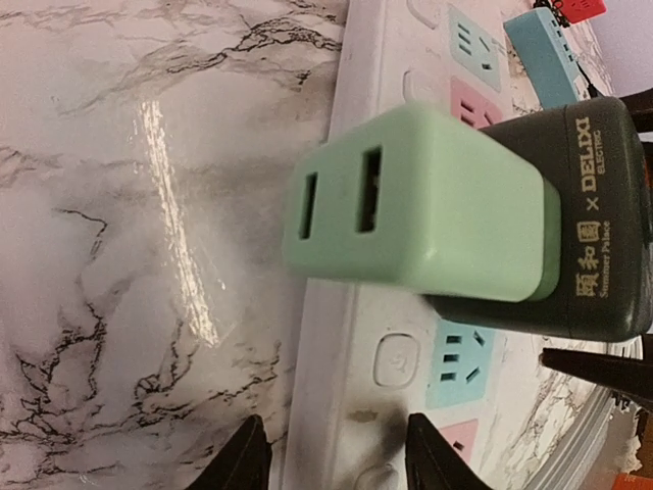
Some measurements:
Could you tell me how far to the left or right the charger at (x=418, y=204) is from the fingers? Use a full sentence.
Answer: Compared with the fingertips, the charger at (x=418, y=204) sits off to the side by 0.9 centimetres to the right.
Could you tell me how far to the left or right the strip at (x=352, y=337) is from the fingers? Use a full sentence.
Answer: Compared with the fingertips, the strip at (x=352, y=337) sits off to the side by 0.4 centimetres to the right.
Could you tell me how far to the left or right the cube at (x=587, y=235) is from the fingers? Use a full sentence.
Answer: Compared with the fingertips, the cube at (x=587, y=235) sits off to the side by 5.1 centimetres to the right.
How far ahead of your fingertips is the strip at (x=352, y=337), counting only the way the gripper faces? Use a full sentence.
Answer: Looking down the gripper's axis, the fingertips are behind the strip at (x=352, y=337) by 0.7 centimetres.
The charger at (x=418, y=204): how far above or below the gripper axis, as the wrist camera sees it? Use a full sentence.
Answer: The up/down move of the end effector in its own frame that lines it up with the charger at (x=418, y=204) is 7.5 centimetres up.
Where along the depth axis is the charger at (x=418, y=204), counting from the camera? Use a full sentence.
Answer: The charger at (x=418, y=204) appears at a camera distance of 4.0 centimetres.
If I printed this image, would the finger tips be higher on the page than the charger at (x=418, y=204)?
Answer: No.
